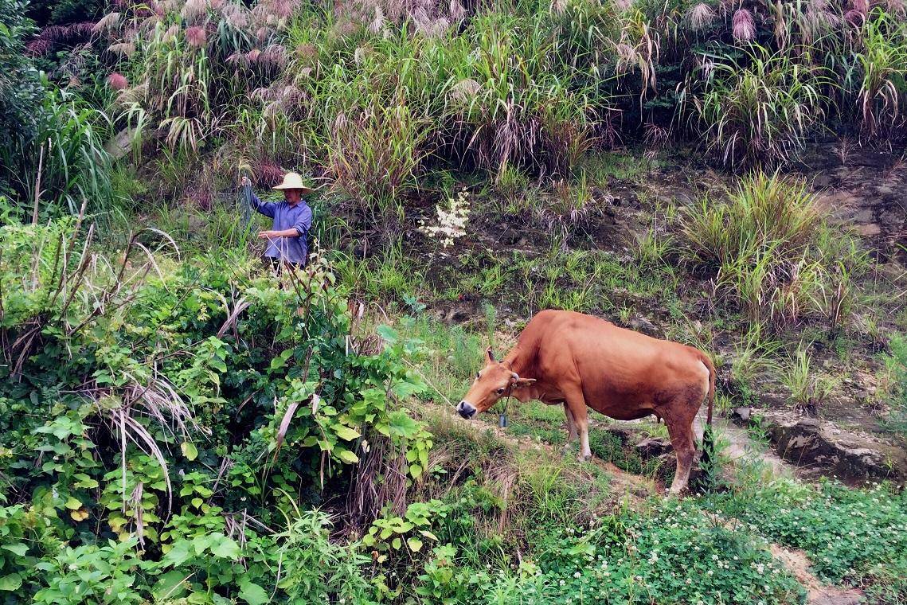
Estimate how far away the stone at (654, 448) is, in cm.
608.6
